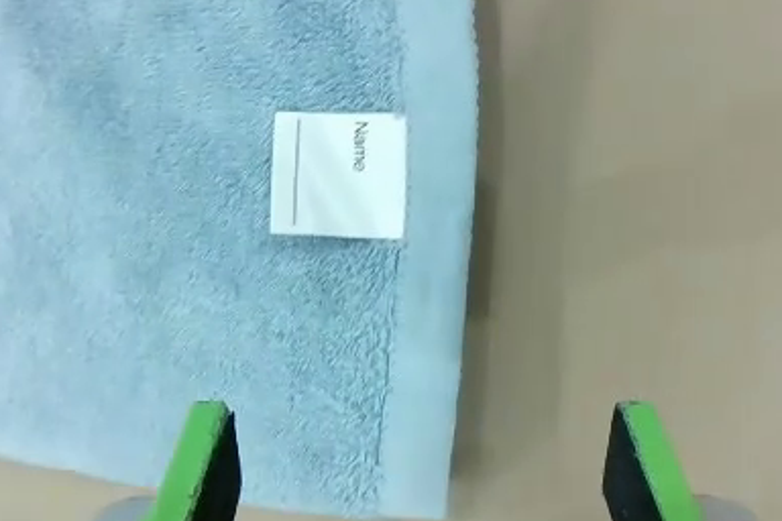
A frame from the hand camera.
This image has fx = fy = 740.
### I'd like to know the width of the white tag at (341, 171). Round it. Tell me briefly.
To fit around the white tag at (341, 171), the fingers should spread 0.04m.

### depth from camera for the white tag at (341, 171)
Round it. Tell me briefly.
Measured from the camera, the white tag at (341, 171) is 0.19m away.

